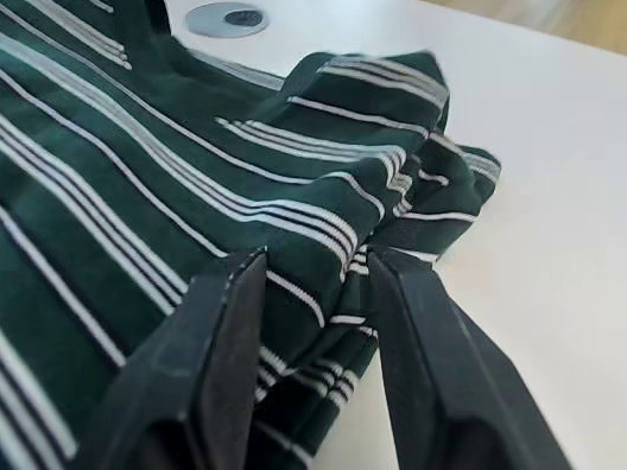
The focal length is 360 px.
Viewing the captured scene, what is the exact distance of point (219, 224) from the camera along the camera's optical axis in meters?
0.128

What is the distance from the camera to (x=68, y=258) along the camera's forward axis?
0.387 ft

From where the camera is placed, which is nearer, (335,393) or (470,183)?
(335,393)

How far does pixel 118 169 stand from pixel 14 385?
0.272 ft

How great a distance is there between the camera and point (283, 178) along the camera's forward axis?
139 mm

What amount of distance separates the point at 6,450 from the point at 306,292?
93 mm

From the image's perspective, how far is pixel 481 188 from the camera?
161 millimetres

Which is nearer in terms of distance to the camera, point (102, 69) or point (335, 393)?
point (335, 393)

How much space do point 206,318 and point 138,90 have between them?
171 mm

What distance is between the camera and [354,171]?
0.407 feet

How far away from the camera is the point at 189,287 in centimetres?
7.3

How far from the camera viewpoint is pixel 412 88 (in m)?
0.144

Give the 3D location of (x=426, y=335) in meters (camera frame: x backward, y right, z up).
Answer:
(-0.061, 0.019, -0.017)

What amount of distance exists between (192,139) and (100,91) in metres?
0.062

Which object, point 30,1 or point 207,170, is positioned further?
point 30,1

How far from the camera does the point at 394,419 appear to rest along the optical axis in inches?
2.84

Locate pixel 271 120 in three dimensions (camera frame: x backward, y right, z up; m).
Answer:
(-0.163, -0.019, 0.051)
